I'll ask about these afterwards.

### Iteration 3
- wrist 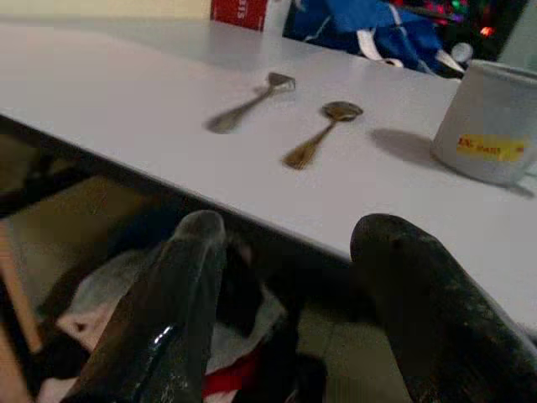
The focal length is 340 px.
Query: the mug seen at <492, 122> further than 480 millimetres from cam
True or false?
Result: False.
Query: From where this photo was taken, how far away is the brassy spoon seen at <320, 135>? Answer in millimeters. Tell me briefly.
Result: Looks like 298 millimetres.

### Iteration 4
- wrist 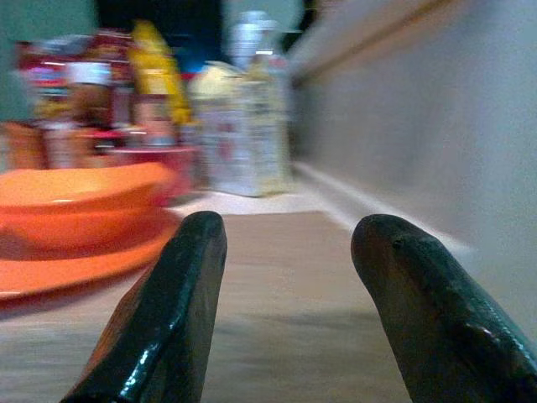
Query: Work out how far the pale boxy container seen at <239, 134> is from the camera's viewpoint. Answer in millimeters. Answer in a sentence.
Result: Its depth is about 505 millimetres.
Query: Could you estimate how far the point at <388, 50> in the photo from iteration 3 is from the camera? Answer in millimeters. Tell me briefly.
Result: Depth: 838 millimetres.
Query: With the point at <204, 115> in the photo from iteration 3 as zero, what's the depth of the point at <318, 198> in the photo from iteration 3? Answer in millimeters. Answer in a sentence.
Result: I'd say -79 millimetres.
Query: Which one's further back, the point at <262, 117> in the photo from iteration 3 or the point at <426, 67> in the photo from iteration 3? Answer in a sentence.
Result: I'd go with the point at <426, 67> in the photo from iteration 3.
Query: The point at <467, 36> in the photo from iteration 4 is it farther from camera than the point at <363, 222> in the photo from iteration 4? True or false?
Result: True.
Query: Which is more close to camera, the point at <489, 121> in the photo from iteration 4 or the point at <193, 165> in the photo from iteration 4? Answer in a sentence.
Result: The nearer one is the point at <489, 121> in the photo from iteration 4.
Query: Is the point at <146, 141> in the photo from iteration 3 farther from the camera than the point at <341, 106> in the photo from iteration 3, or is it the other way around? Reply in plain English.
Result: Looks like the point at <341, 106> in the photo from iteration 3.
